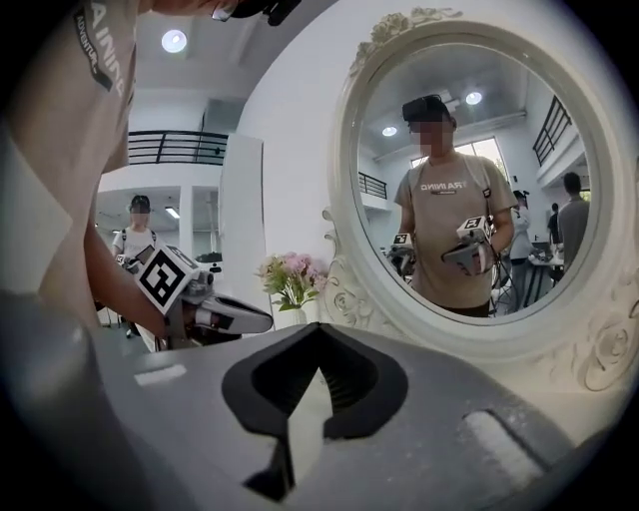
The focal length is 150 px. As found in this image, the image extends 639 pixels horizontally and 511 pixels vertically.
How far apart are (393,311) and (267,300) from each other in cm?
90.1

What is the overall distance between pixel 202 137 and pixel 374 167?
4281 mm

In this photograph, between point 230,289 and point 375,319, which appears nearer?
point 375,319

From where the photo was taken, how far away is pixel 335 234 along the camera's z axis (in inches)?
13.91

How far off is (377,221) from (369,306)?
0.592 ft

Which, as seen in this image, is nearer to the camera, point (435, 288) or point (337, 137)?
point (435, 288)

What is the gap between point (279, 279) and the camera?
45.1 centimetres

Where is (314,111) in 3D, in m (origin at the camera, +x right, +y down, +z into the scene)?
(-0.021, -0.493, 0.415)

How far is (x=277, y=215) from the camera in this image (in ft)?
2.44

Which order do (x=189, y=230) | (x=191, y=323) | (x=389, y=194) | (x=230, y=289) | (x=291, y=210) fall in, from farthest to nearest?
(x=189, y=230) → (x=230, y=289) → (x=291, y=210) → (x=389, y=194) → (x=191, y=323)

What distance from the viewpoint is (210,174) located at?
256.8cm

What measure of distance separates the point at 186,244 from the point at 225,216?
98.75 inches

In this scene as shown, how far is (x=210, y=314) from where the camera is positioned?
0.16 m

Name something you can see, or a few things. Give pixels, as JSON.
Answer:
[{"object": "mirror", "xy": [470, 190]}]

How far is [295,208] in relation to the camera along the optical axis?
1.868 feet

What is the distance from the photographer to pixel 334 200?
13.10 inches

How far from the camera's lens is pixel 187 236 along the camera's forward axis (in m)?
2.34

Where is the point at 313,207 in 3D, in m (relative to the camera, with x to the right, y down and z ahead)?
(-0.022, -0.143, 0.469)
